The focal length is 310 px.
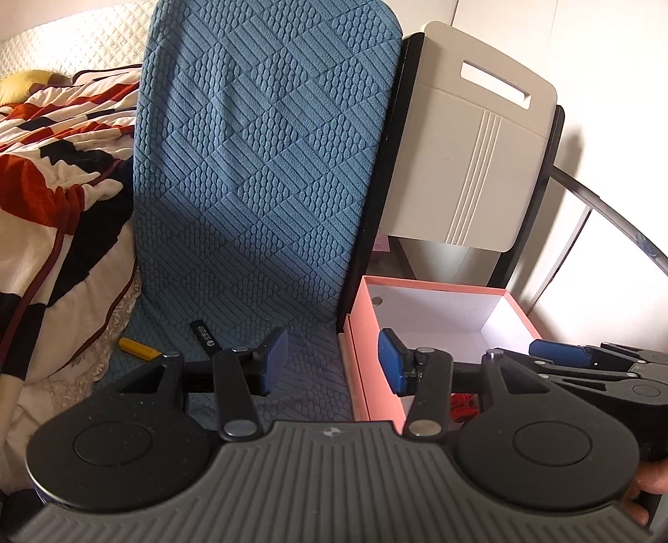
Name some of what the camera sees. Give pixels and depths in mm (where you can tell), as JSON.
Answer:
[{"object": "blue textured cover", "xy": [259, 175], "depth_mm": 409}, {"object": "yellow-handled screwdriver", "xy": [136, 348], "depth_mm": 371}, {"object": "small black stick", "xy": [205, 336], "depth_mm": 437}, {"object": "white wall", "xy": [618, 62]}, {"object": "pink box", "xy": [378, 388], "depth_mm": 351}]

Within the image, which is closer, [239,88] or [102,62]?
[239,88]

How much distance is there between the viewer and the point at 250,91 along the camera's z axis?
35.1 centimetres

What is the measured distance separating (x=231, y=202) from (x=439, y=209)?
31.1cm

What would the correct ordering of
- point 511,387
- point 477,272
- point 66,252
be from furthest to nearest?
point 477,272 > point 66,252 > point 511,387

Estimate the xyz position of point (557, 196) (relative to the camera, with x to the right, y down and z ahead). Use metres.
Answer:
(0.483, -0.140, 0.530)

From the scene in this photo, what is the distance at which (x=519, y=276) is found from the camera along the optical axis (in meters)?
0.64

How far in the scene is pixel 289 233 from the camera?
45.7 centimetres

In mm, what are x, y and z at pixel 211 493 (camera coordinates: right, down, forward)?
(-21, 40, 40)

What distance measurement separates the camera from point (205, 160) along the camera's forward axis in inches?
15.28

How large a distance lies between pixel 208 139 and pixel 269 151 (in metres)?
0.09

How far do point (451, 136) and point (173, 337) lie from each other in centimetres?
51.2

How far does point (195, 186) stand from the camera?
1.326 ft

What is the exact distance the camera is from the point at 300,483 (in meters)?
0.04

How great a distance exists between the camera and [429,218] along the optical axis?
0.47m

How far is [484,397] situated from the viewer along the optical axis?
0.252 feet

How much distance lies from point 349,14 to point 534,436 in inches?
17.34

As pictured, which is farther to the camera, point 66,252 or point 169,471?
point 66,252
